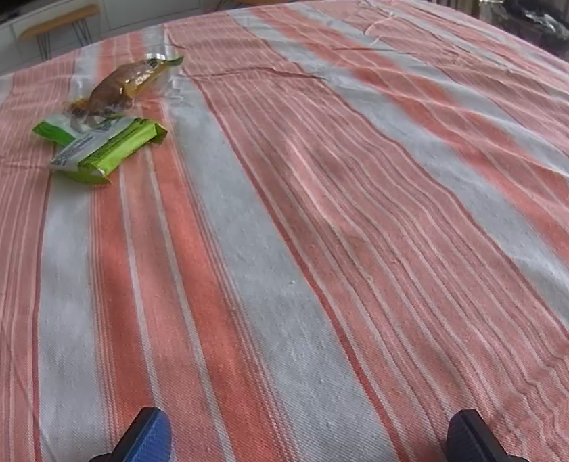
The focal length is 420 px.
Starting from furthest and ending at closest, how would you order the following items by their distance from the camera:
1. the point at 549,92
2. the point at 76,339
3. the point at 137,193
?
the point at 549,92 > the point at 137,193 > the point at 76,339

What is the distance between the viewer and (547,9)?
0.673 metres

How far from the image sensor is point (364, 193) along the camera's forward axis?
0.192 m

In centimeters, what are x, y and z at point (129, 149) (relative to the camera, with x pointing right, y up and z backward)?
(-8.7, 4.8, -22.3)

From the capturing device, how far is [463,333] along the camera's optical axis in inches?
5.22

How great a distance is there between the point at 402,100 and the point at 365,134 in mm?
58

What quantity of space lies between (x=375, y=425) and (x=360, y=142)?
15.8 centimetres

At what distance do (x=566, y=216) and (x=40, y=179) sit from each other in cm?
29.8

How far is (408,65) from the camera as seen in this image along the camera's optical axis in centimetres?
32.6

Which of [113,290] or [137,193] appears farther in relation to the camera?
[137,193]

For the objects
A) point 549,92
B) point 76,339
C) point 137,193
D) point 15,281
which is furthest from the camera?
point 549,92

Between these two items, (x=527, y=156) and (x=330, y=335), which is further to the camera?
(x=527, y=156)

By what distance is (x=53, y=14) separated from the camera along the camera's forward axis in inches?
80.62

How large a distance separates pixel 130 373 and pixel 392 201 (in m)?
0.131

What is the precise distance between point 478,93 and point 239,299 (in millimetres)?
247

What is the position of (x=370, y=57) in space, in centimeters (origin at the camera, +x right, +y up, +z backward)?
(7.1, 15.3, -33.7)

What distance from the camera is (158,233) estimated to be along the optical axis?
0.589 feet

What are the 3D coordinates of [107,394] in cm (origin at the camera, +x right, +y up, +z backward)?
(-6.0, -5.2, -12.2)

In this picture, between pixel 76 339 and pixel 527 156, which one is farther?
pixel 527 156

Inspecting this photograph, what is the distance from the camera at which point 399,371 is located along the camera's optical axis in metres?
0.124

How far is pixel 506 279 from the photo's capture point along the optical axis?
150mm

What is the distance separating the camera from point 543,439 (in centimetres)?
10.1

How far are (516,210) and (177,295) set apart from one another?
0.160 meters
